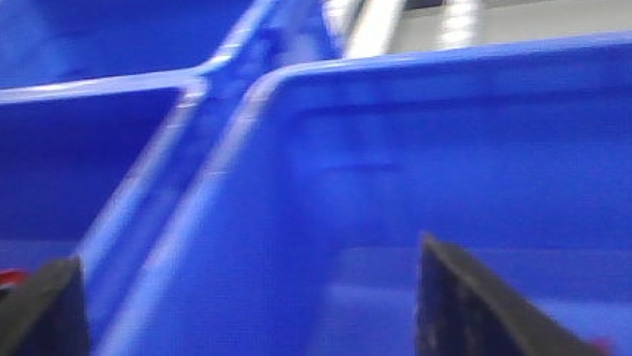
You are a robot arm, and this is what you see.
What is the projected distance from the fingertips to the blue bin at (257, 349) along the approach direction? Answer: 25.0cm
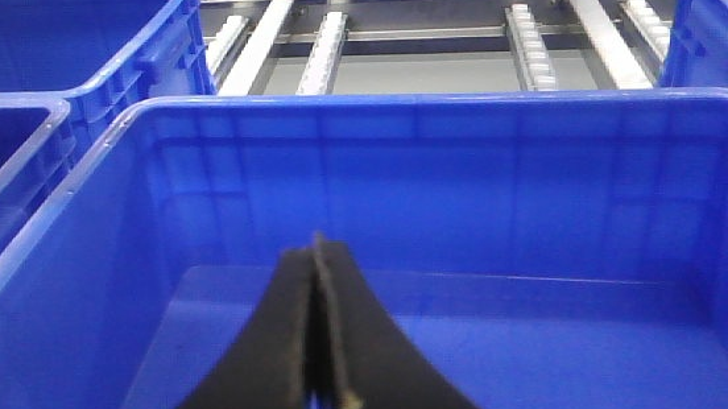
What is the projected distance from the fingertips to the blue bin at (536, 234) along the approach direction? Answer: 33.1cm
